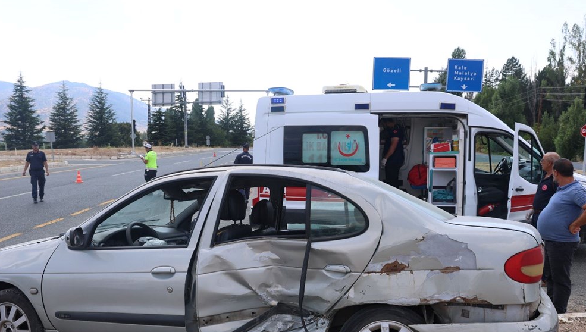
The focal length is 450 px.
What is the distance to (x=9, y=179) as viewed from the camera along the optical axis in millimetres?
19289

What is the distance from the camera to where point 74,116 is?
74705 mm

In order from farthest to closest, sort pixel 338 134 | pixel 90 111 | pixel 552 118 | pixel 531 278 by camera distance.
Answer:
pixel 90 111 > pixel 552 118 > pixel 338 134 > pixel 531 278

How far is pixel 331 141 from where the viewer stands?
22.4 ft

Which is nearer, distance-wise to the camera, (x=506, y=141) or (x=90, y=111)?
(x=506, y=141)

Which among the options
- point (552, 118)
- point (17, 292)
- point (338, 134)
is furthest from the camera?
point (552, 118)

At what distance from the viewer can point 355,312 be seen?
9.95 feet

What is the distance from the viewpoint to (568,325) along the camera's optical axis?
166 inches

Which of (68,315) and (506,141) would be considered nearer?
(68,315)

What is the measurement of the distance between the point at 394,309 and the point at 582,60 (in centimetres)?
6688

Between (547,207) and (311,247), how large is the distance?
287 centimetres

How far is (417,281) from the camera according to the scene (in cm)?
289

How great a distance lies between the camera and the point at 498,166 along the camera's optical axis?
804 cm

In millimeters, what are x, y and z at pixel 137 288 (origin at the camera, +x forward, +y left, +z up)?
(3171, 1108, -877)

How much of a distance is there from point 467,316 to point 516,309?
302mm

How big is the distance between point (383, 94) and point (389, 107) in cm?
22

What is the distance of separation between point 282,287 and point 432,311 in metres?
1.00

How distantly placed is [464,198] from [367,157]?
1620 mm

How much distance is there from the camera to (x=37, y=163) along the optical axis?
41.7 ft

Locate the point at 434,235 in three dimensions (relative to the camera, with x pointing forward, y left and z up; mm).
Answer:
(2926, -903, -444)

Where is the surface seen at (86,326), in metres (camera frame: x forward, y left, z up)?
(3.32, 1.55, -1.21)

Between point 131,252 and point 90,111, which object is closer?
point 131,252

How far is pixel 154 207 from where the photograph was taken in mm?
6405
